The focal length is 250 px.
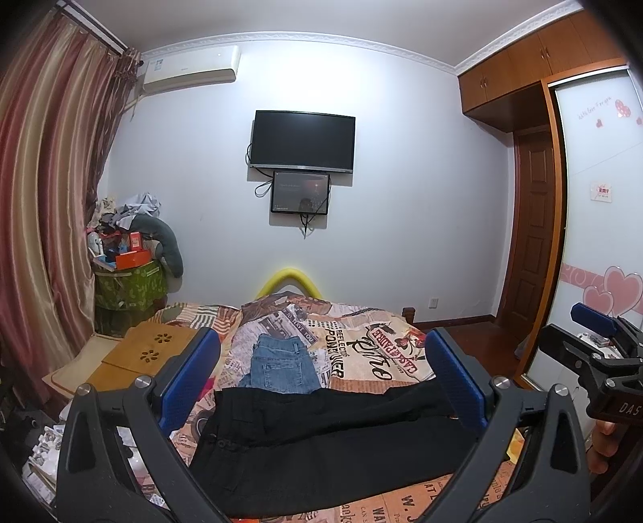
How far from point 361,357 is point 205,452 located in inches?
21.09

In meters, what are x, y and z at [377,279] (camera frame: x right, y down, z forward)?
(0.438, 0.156, 1.941)

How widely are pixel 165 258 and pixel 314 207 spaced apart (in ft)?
3.779

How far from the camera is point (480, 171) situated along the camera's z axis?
1.872 meters

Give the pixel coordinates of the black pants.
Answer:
[322, 447]

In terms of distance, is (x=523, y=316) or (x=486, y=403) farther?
(x=523, y=316)

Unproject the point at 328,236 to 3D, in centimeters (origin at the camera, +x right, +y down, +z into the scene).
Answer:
(4.0, -17.2, 181.6)

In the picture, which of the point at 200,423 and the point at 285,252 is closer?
the point at 200,423

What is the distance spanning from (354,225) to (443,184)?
2.884 feet

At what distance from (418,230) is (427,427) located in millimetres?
1695

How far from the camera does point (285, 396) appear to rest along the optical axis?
0.557m

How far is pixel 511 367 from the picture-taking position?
53.30 inches

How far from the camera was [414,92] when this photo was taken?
5.414 ft

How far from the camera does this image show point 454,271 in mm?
2034

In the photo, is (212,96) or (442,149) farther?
(442,149)

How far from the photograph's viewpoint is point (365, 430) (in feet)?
1.356

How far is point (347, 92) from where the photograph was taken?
5.237 ft

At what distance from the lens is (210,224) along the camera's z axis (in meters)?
1.679
